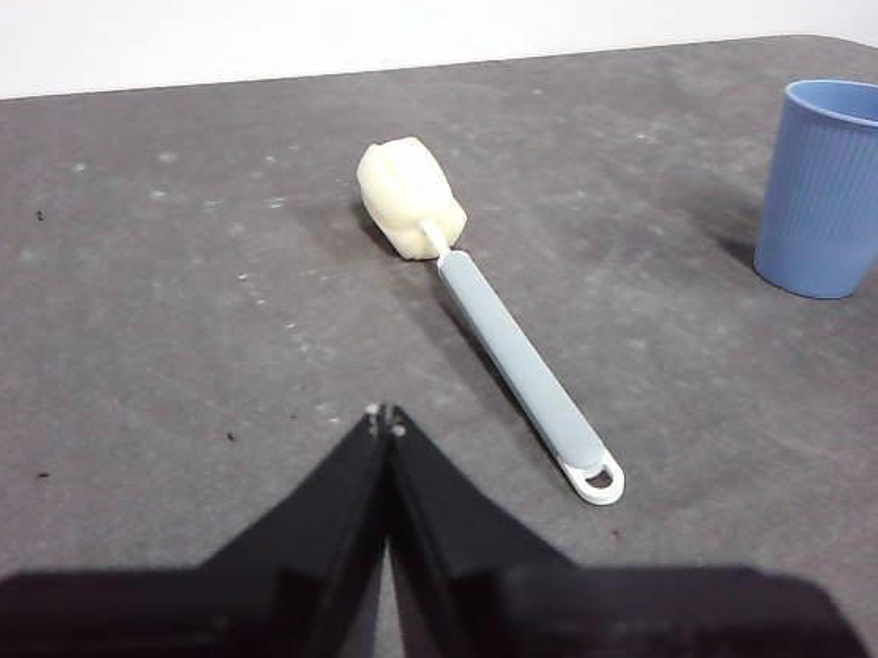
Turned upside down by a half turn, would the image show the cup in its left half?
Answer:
Yes.
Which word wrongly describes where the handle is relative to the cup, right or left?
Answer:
Right.
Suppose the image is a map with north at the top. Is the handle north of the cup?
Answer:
No.
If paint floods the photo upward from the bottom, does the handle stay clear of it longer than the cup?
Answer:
No.
